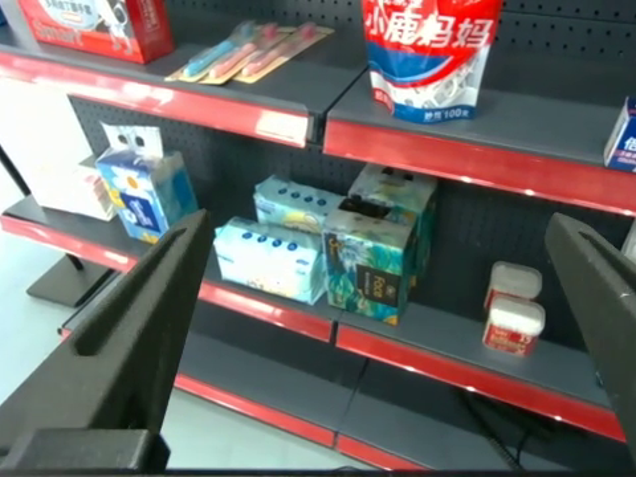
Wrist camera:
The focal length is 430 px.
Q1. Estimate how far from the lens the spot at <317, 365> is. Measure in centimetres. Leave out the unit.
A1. 108.1

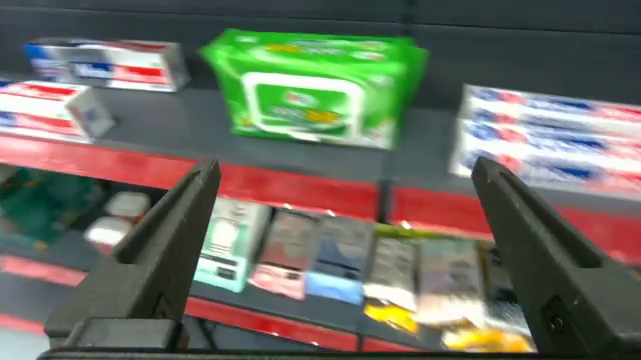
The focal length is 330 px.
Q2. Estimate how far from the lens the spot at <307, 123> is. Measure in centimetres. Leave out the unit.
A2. 34.7

